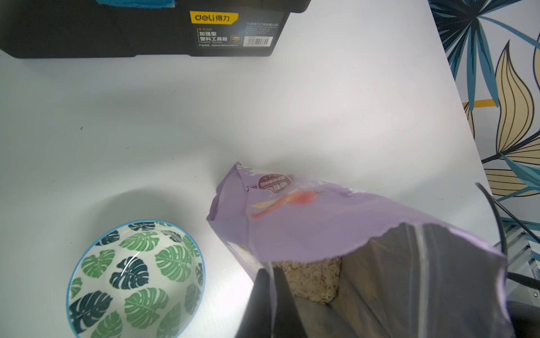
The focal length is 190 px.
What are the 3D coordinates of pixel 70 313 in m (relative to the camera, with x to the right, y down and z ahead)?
(-0.183, 0.125, 0.172)

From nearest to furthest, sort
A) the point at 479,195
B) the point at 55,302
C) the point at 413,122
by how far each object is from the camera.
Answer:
the point at 55,302 → the point at 413,122 → the point at 479,195

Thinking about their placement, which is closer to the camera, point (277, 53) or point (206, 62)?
point (206, 62)

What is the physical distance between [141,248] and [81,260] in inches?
2.24

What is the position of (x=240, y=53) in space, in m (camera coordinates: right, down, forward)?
(-0.044, -0.165, 0.291)

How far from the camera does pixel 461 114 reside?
0.436 meters

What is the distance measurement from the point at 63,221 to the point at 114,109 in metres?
0.140

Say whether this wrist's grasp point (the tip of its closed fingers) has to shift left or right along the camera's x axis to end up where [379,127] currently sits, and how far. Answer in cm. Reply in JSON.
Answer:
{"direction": "right", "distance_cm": 21.4}

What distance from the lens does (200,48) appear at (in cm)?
26.4

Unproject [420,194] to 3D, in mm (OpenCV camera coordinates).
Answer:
(299, 49, 374)

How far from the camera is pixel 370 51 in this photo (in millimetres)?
382

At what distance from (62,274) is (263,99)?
13.00 inches

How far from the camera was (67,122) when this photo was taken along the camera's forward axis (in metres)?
0.234

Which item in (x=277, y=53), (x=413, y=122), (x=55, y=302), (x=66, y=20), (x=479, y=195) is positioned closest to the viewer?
(x=66, y=20)

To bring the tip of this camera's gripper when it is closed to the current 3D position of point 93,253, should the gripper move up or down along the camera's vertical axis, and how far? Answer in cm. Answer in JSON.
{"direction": "down", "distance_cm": 2.8}

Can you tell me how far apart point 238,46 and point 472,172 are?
0.550 m

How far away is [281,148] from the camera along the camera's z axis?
307 mm

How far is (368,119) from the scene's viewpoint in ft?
1.187

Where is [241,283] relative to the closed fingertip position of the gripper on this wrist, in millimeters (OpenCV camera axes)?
(-40, 102, 172)

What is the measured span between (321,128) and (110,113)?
31.1 cm

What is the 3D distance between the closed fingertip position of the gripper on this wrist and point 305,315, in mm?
101

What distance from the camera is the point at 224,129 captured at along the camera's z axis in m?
0.286

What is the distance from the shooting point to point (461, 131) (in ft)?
1.407

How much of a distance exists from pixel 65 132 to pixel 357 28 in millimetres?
508

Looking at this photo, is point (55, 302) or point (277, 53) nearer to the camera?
point (55, 302)

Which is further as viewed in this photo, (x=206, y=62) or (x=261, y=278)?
(x=206, y=62)

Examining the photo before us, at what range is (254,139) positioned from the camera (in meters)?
0.297
